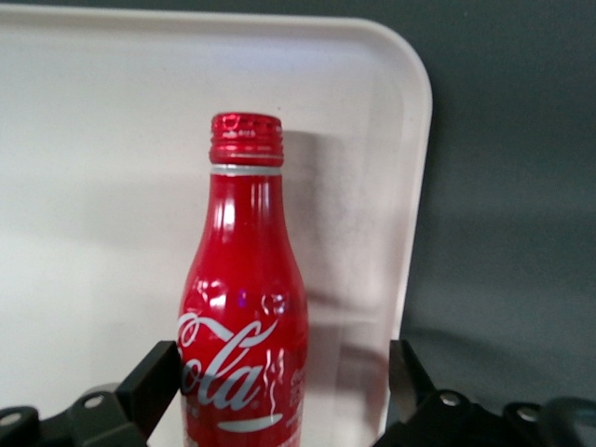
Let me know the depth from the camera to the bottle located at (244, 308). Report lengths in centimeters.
13 cm
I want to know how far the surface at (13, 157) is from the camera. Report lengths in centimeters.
19 cm
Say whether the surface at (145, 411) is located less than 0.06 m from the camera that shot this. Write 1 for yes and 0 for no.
0
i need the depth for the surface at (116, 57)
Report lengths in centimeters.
18 cm
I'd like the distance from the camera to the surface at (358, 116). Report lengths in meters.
0.16 m
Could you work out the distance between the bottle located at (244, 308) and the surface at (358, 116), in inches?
4 in
